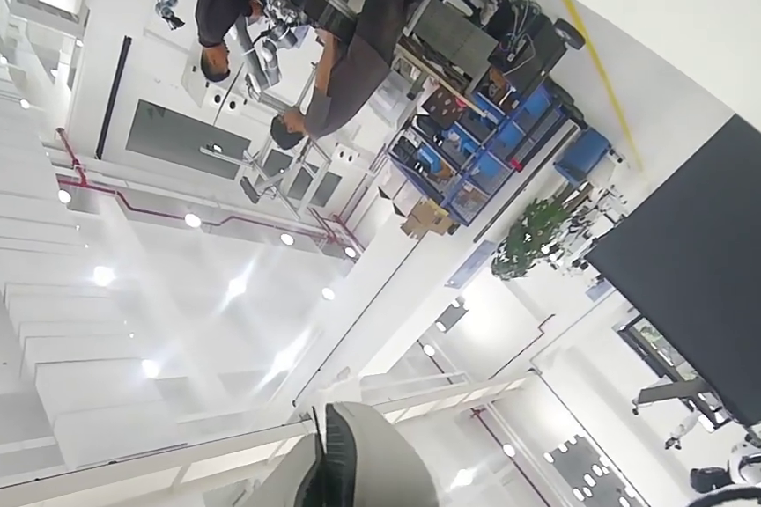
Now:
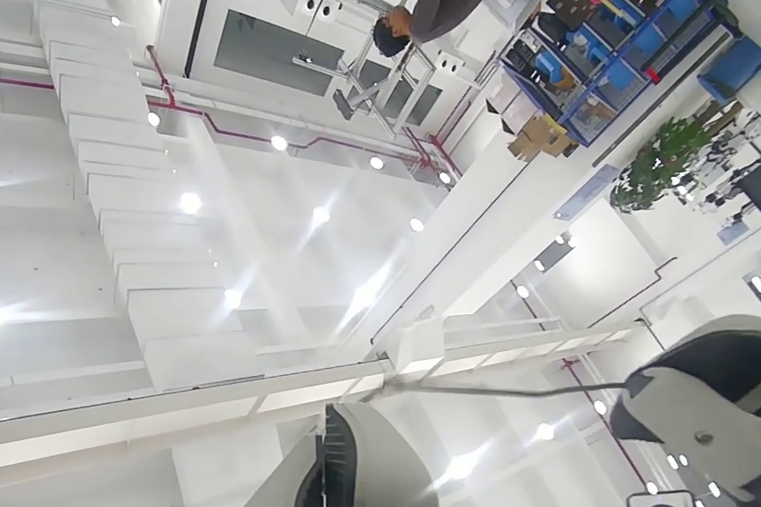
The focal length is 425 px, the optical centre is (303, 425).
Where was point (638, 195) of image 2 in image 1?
[514, 265]
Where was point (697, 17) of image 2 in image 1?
[549, 114]
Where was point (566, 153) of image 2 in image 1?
[450, 232]
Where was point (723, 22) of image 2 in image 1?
[571, 117]
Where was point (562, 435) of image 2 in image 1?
[479, 478]
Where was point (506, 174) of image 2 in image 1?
[402, 249]
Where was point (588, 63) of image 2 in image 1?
[461, 156]
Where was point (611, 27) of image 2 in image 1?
[478, 125]
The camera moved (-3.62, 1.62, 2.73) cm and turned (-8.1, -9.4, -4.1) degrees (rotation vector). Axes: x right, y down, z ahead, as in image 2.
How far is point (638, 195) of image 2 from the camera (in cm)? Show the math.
Match in image 1: (514, 265)
Lens distortion: too large to triangulate
Depth by eye ≈ 521.5 cm
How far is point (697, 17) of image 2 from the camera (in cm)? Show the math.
Match in image 1: (549, 114)
Lens distortion: too large to triangulate
Depth by eye ≈ 325.9 cm
